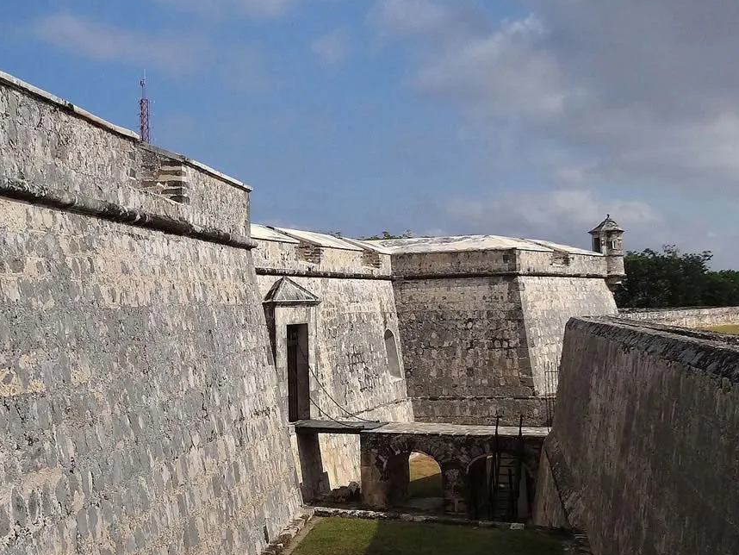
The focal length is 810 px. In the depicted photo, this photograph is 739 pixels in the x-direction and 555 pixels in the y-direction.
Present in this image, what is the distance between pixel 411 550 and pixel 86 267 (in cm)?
652

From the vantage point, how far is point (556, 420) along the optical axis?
16362 mm

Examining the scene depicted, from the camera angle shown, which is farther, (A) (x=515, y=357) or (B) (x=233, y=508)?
(A) (x=515, y=357)

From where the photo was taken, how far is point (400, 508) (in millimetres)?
16715

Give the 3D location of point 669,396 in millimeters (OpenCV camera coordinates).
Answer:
(2390, 946, 6640)

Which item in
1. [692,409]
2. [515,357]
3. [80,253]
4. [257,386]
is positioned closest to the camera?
[692,409]

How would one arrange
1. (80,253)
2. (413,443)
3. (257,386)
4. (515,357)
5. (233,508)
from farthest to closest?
(515,357) → (413,443) → (257,386) → (233,508) → (80,253)

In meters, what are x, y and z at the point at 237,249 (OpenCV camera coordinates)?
(-2.09, -0.44, 12.63)

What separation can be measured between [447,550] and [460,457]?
176 inches

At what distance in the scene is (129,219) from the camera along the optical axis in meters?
8.52

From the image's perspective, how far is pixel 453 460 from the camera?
16.0 metres

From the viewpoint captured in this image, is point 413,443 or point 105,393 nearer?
point 105,393

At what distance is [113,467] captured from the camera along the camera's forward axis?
7438 millimetres

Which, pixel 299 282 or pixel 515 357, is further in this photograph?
pixel 515 357

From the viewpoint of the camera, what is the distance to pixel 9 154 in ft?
20.7

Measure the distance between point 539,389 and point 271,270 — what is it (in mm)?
9788

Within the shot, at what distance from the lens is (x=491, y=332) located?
73.2 feet

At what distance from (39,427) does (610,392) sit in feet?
21.7

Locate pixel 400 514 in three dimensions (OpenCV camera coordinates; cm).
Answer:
(48, 384, 1335)

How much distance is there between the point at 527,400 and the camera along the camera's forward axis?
21.8 meters

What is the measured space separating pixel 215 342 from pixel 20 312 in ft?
15.0

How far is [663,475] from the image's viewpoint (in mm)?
6442

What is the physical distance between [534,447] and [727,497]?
41.2 feet
